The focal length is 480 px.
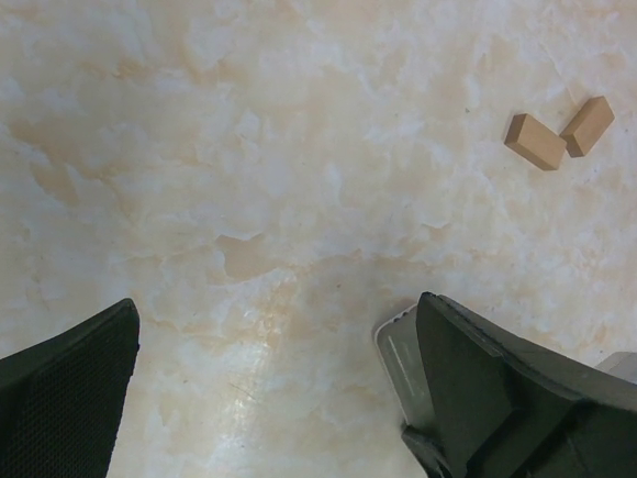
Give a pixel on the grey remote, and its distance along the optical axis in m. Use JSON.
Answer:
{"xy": [395, 354], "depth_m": 0.331}

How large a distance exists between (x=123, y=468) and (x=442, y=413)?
0.216 m

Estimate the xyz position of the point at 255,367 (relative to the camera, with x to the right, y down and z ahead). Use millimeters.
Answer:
(-40, 81, 296)

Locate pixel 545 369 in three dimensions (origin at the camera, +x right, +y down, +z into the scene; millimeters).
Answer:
(46, 27, 100)

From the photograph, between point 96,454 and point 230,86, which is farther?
point 230,86

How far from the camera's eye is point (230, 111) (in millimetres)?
280

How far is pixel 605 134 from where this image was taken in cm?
43.5

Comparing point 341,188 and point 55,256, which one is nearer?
point 55,256

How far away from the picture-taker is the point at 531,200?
39.8cm

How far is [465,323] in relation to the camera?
12.8 cm

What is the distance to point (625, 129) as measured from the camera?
0.446 m

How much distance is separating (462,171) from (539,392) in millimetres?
295

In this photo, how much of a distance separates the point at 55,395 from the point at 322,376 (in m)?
0.247

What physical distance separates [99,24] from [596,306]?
452 mm

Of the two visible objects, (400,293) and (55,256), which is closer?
(55,256)

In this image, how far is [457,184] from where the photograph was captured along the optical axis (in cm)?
36.2

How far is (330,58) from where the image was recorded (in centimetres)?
30.8

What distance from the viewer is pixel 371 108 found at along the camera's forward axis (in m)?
0.324
